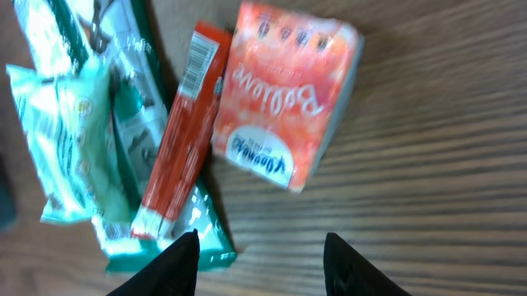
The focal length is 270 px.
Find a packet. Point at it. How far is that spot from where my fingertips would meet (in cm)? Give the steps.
Where the fingertips would meet: at (260, 245), depth: about 9.5 cm
Packet: at (295, 50), depth: about 10.7 cm
Forward = object depth - fingertip depth = 10.7 - 9.5 = 1.2 cm
Right of the fingertips: about 1.4 cm
Down from the fingertips: about -7.4 cm
Distance = sqrt(forward^2 + right^2 + down^2) = sqrt(1.2^2 + 1.4^2 + (-7.4)^2) = 7.6 cm
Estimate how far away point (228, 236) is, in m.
0.187
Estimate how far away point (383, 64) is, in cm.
11.8
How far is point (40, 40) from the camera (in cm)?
20.9
